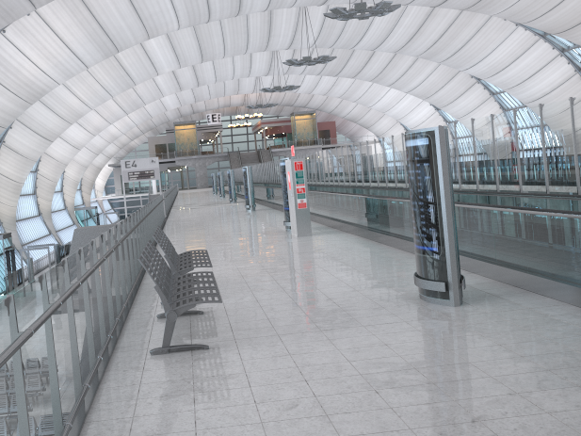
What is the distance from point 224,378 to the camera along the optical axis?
656 centimetres

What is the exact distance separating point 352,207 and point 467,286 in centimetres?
922

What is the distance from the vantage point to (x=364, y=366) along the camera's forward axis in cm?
656

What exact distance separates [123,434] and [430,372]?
7.50 ft

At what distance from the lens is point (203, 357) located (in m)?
7.37

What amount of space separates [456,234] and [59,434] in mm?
5022

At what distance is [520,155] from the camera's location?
43.7ft

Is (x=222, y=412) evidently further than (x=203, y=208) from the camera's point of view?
No

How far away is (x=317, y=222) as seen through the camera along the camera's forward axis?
938 inches

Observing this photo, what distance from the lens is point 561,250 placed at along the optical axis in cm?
874

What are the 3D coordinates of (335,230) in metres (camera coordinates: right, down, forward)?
(1.10, 0.29, 20.56)

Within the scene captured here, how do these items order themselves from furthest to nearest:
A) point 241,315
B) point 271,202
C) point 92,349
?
point 271,202
point 241,315
point 92,349

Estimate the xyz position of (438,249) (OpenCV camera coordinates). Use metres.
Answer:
(1.55, 0.32, 8.90)

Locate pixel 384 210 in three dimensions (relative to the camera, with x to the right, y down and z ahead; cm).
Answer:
(180, -15, 1616)

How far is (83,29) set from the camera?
45359 millimetres

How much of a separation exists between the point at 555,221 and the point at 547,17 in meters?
47.2

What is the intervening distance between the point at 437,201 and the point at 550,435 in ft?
14.3

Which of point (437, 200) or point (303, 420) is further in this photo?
point (437, 200)

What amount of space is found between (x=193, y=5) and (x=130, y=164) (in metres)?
16.6

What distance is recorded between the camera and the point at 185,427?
5.36 meters

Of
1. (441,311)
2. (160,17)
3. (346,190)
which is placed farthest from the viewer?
(160,17)

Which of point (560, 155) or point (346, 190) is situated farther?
point (346, 190)

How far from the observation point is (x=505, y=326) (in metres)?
7.64
